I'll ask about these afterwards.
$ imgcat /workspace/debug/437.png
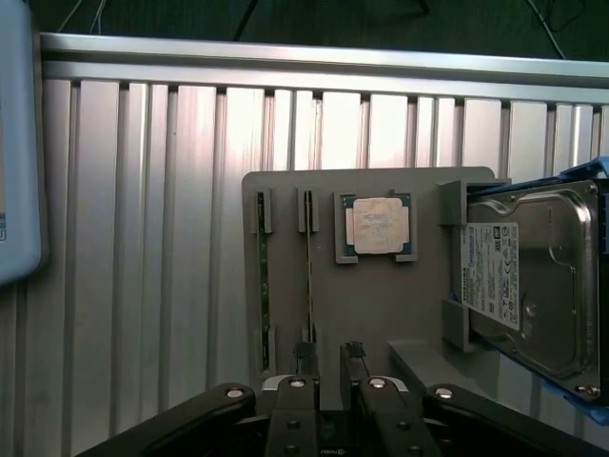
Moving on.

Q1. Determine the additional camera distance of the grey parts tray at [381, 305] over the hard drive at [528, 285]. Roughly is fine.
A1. The grey parts tray at [381, 305] sits 0.10 metres further back.

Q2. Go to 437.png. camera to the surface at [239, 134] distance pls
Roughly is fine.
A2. The depth is 0.31 metres.

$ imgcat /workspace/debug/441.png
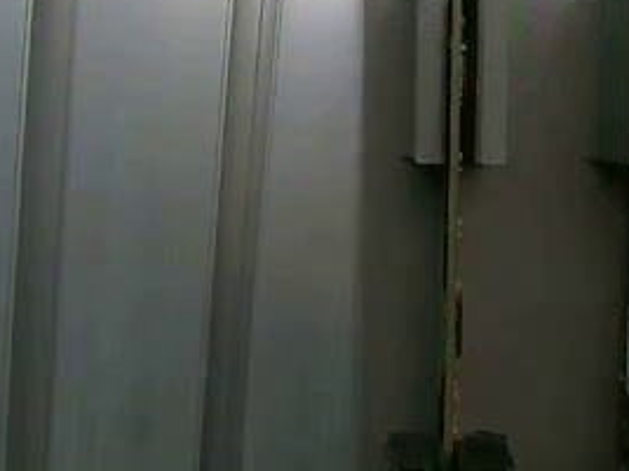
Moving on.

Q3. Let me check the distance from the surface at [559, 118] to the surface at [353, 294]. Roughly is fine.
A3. The distance is about 0.05 metres.

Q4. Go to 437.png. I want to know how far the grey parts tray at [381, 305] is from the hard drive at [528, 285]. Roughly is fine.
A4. Straight line: 0.12 metres.

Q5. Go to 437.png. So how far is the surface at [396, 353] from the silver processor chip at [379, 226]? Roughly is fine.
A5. It's about 0.10 metres.

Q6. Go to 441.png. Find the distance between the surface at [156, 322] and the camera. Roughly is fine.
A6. Looks like 0.19 metres.

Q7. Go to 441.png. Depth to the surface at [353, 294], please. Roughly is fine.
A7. Maybe 0.19 metres.

